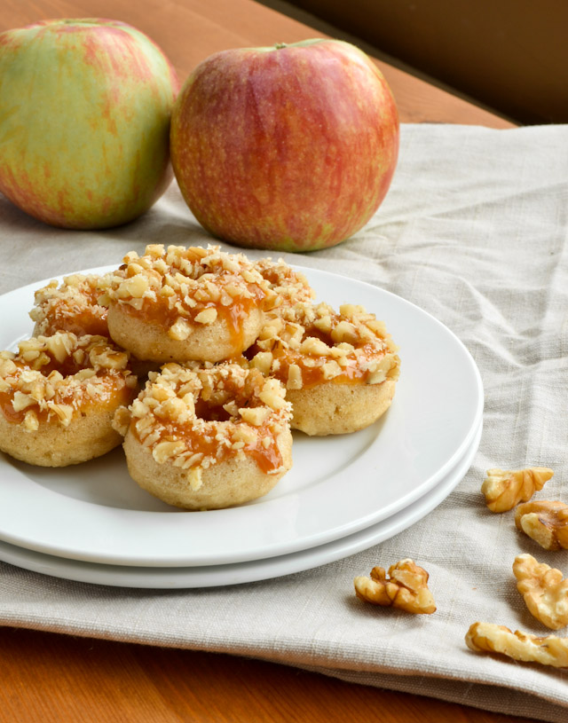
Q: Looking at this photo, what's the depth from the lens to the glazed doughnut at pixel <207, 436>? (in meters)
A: Approx. 0.39 m.
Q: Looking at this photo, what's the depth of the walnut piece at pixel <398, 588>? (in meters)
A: Approx. 0.37 m.
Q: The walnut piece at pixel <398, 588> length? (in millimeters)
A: Approx. 23 mm.
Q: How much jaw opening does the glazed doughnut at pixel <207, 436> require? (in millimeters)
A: Approx. 50 mm.
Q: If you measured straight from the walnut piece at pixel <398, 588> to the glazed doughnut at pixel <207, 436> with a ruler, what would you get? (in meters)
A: Approx. 0.07 m.
